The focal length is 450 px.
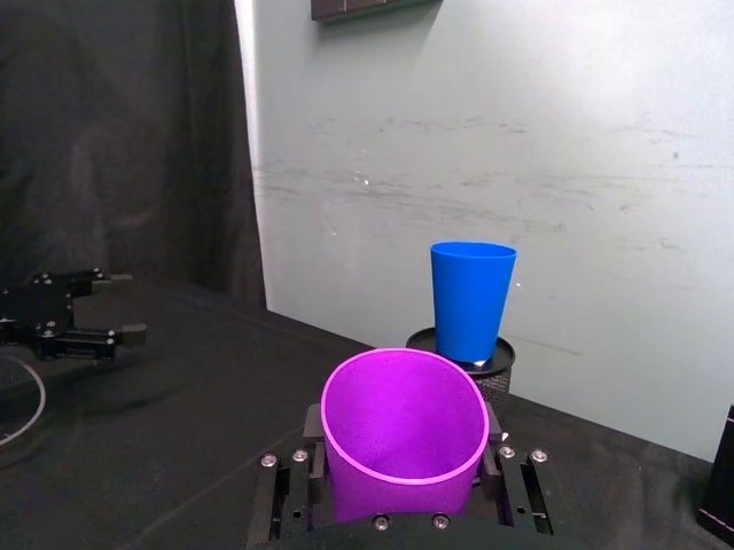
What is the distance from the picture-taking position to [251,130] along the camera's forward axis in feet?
3.407

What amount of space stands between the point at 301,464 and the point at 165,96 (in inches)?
35.28

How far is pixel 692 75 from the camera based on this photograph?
1.753 ft

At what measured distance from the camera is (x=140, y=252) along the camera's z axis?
87.3cm

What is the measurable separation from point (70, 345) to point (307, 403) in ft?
0.698

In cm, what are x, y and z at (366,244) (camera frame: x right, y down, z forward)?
(0.0, -6.3, 91.5)

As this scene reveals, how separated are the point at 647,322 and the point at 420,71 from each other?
527mm

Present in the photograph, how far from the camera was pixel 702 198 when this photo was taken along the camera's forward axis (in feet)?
1.809

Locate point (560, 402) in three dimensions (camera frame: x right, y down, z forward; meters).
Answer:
(0.314, 0.206, 0.728)

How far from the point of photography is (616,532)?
305 millimetres

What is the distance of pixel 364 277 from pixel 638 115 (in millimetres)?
550

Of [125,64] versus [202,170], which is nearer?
[125,64]

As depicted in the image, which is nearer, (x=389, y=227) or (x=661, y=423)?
(x=661, y=423)

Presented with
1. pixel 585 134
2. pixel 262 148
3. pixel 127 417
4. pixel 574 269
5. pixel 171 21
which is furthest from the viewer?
pixel 262 148

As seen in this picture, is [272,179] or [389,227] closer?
[389,227]

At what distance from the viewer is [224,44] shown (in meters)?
0.930

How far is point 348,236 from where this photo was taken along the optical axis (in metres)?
0.944

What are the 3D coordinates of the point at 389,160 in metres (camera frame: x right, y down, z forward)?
(0.043, -0.214, 0.838)

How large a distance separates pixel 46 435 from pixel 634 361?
70.8cm

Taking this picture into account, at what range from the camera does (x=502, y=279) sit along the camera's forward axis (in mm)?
316

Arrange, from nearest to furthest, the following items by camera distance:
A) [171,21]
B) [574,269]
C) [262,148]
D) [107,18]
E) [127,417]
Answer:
[127,417] < [574,269] < [107,18] < [171,21] < [262,148]

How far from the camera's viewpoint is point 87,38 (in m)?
0.752

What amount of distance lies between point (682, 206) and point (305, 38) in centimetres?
73.7
